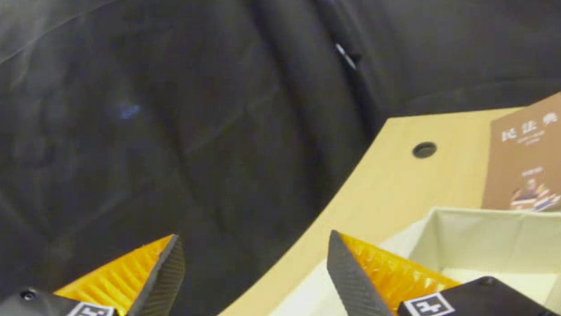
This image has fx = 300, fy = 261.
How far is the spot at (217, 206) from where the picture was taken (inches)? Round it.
25 in, roughly.
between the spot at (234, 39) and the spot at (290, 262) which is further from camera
The spot at (234, 39), it's more distant.
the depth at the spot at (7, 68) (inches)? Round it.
Roughly 13 in from the viewpoint.
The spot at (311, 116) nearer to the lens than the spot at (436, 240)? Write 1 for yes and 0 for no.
0
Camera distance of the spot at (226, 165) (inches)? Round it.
Estimated at 26 in.
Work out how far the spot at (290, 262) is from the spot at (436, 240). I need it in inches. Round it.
Close to 12 in.
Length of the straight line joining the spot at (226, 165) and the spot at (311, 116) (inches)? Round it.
About 12 in apart.
